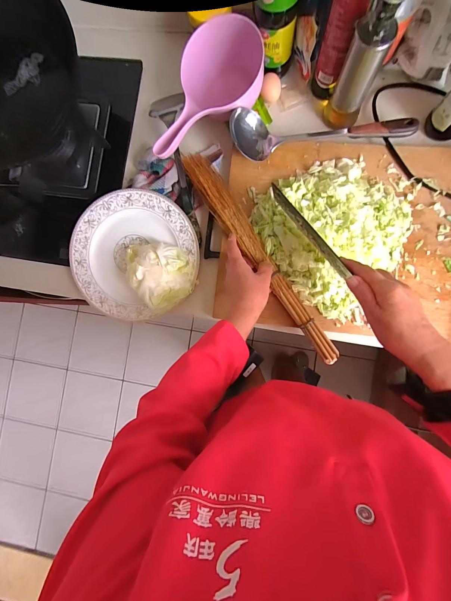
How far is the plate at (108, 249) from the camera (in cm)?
53.0
